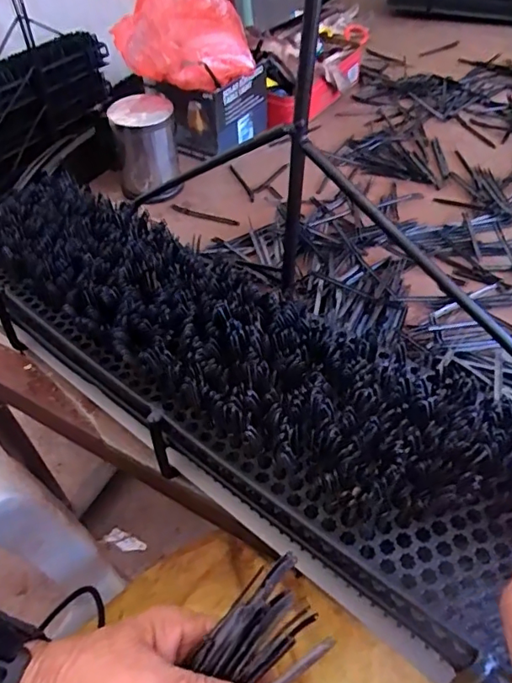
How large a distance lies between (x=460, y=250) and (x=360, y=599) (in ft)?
1.355

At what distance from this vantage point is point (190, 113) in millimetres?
693

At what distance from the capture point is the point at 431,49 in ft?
3.111

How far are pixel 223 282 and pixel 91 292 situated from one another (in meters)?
0.101

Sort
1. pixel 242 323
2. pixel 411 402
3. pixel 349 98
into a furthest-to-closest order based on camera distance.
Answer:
pixel 349 98
pixel 242 323
pixel 411 402

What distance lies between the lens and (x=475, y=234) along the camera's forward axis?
618 mm

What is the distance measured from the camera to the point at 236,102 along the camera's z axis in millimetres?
696

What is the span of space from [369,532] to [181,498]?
187mm

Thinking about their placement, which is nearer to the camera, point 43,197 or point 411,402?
point 411,402

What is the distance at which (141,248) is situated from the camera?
42.1cm

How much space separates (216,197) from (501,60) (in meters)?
0.606

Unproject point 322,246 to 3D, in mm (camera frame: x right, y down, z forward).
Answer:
(76, -110, 593)

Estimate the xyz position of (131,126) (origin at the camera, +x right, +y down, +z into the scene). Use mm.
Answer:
(-150, -259, 601)

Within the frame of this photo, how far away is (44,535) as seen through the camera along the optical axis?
401mm

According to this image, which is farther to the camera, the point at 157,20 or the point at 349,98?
the point at 349,98

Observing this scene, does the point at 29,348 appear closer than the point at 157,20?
Yes

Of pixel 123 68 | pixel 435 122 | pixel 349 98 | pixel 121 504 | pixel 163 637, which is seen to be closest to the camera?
pixel 163 637

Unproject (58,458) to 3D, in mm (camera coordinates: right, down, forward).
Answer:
(-391, 229, 1029)

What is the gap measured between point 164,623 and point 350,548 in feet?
0.343

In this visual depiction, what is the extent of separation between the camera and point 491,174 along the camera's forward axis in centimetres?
69.6

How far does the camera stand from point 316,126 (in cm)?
82.4

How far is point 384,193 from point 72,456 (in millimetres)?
755

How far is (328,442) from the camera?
29.8 cm
